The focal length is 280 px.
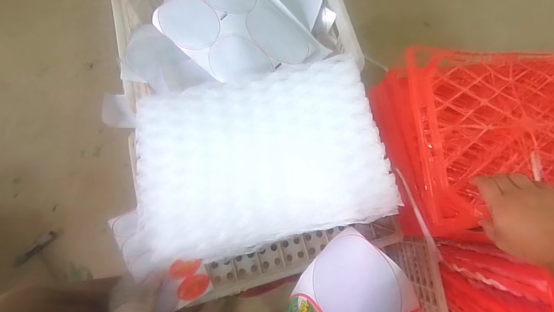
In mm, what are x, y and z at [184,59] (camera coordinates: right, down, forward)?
(-215, -223, 643)

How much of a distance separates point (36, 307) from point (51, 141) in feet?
2.217

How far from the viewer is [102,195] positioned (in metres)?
0.855

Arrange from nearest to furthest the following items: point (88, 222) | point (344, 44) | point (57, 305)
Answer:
point (57, 305) → point (344, 44) → point (88, 222)

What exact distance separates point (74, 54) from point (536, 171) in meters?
1.373

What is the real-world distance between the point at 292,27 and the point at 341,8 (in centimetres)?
13.4

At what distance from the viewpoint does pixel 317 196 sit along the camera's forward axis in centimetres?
39.9

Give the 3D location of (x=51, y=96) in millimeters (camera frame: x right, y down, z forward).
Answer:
(-790, -209, 972)

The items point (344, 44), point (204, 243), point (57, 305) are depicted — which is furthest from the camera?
point (344, 44)

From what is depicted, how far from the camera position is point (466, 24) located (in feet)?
3.643

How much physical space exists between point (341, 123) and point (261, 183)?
0.156 m

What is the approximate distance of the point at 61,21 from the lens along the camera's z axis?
115.9cm

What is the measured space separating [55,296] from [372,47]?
1.106 meters

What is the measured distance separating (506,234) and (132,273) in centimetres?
55.4

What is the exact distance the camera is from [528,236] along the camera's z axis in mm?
334

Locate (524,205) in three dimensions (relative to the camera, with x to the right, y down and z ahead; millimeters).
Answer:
(308, 62, 346)

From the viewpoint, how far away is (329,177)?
40.6 cm

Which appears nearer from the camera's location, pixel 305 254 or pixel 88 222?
pixel 305 254

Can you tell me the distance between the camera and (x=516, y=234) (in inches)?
13.59

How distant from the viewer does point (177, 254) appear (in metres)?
0.381

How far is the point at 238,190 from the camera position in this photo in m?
0.399

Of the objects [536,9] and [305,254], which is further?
[536,9]

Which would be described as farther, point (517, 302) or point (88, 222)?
point (88, 222)
